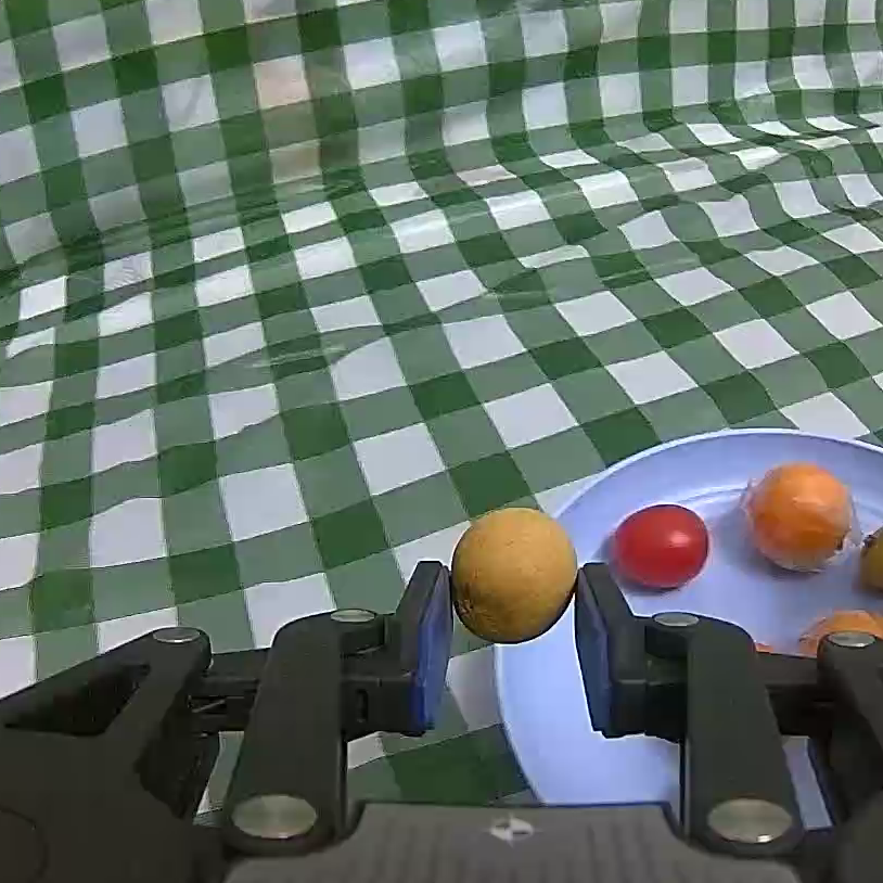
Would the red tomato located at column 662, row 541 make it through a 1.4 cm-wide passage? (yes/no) No.
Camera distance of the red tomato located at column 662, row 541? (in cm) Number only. 27.5
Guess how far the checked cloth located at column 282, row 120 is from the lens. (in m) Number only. 0.496
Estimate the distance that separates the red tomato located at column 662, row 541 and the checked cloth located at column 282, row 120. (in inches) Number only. 14.9
